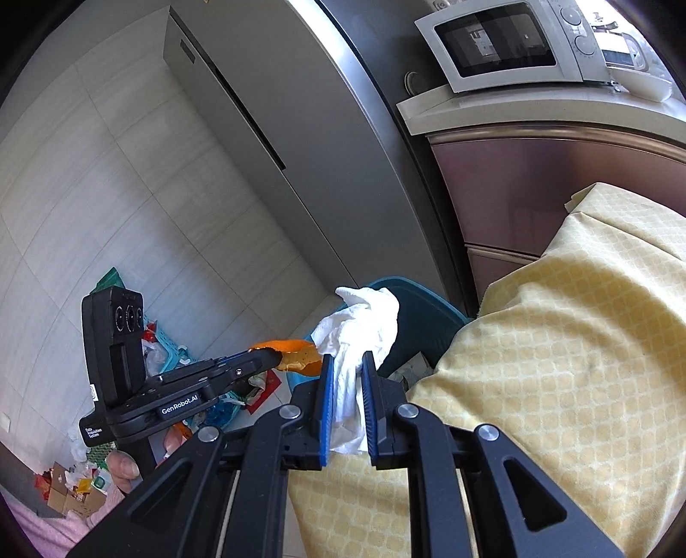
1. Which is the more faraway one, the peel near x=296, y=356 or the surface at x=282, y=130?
The surface at x=282, y=130.
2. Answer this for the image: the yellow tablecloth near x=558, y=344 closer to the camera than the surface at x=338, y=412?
No.
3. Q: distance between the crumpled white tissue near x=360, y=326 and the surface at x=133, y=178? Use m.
1.397m.
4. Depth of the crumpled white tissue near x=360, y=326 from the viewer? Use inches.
5.4in.
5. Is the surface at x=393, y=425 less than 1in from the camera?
No.
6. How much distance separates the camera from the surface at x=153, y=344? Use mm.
931mm.
